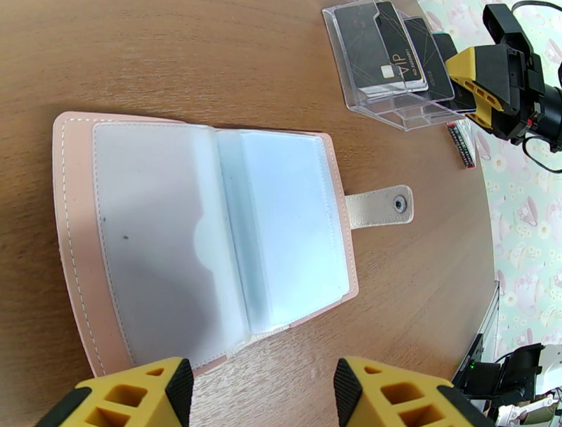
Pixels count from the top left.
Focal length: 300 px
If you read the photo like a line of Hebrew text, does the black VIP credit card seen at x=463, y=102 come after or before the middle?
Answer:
Before
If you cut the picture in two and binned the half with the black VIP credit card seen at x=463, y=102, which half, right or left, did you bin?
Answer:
Right
